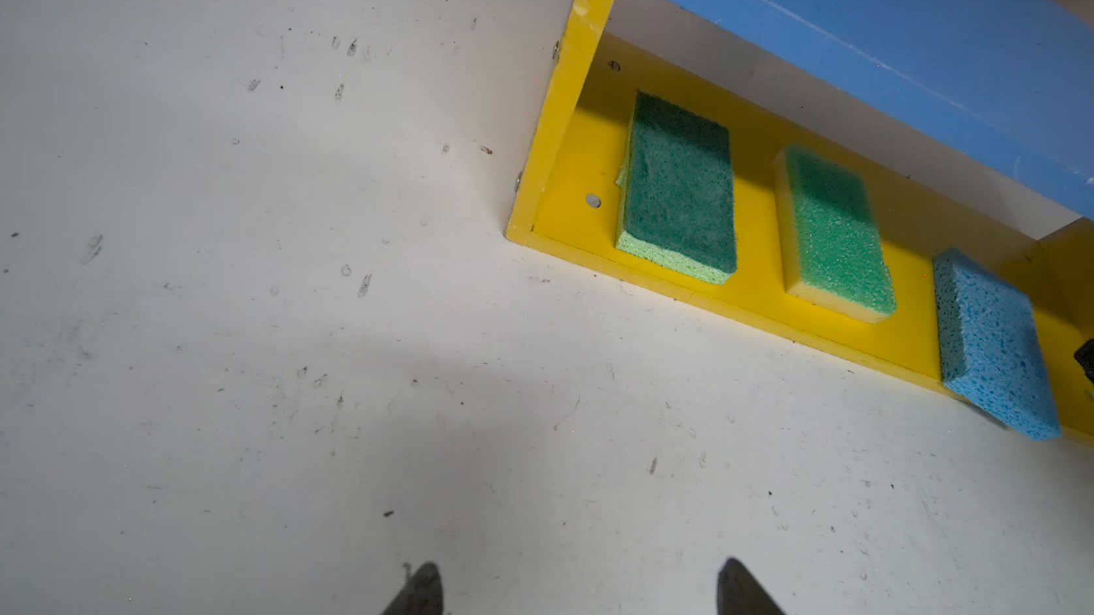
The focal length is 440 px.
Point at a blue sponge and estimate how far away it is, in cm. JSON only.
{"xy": [988, 341], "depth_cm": 30.6}
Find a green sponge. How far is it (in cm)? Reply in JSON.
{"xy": [679, 169], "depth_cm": 26.7}
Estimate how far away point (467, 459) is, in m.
0.188
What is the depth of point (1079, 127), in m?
0.187
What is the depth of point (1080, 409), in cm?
33.6
